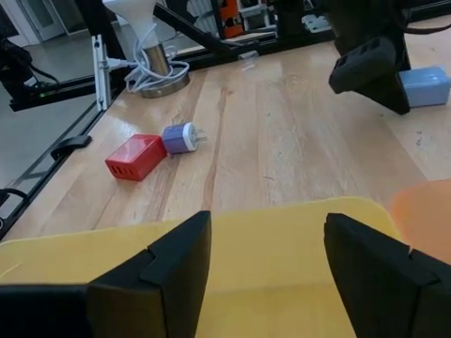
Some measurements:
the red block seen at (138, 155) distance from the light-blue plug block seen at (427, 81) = 321 mm
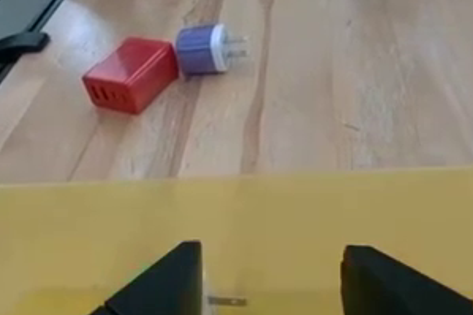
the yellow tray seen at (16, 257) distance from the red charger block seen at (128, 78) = 150 mm
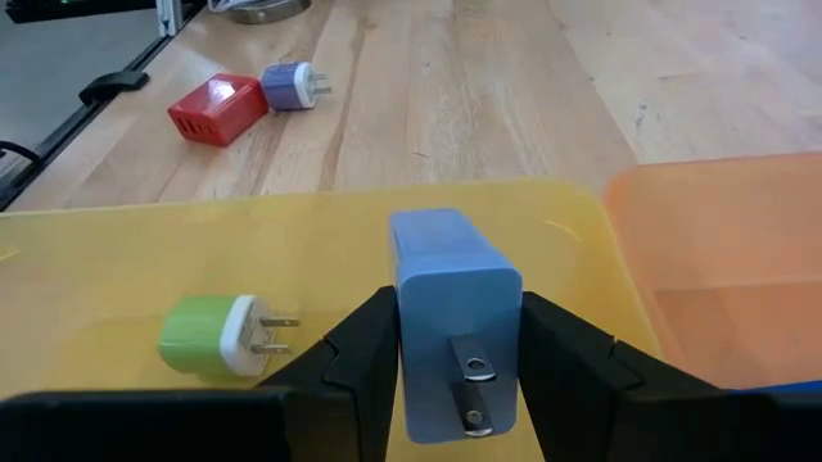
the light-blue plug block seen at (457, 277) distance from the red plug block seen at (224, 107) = 269 mm
